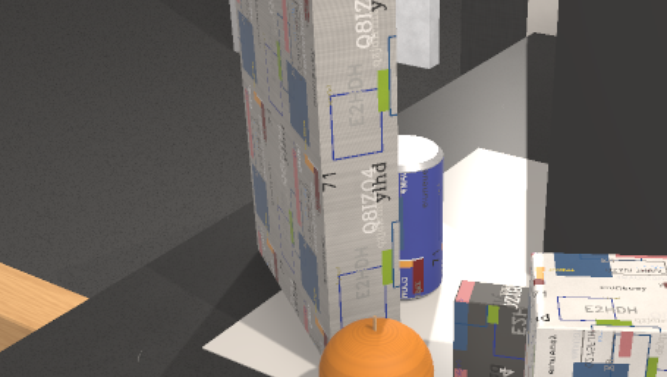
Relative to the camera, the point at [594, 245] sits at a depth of 766 millimeters.
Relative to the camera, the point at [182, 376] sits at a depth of 742 millimeters.
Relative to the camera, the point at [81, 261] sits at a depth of 2658 millimeters.
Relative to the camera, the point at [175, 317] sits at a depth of 814 millimeters.
